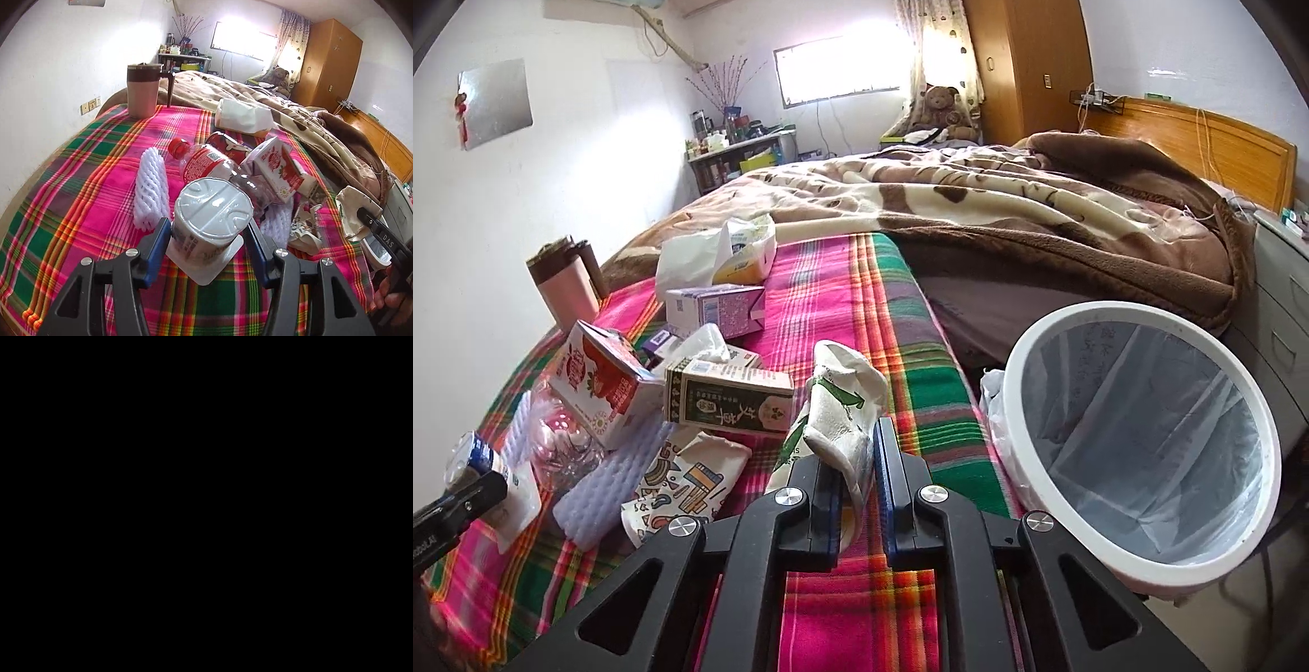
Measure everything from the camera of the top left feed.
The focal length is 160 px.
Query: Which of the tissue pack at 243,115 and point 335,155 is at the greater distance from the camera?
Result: Point 335,155.
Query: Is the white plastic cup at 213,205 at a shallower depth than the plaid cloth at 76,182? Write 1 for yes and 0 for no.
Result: 1
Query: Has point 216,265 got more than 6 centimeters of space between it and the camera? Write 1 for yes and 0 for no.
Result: 1
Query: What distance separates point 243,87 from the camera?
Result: 118.3 centimeters.
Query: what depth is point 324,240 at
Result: 18.3 centimeters.
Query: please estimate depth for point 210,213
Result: 8.8 centimeters.
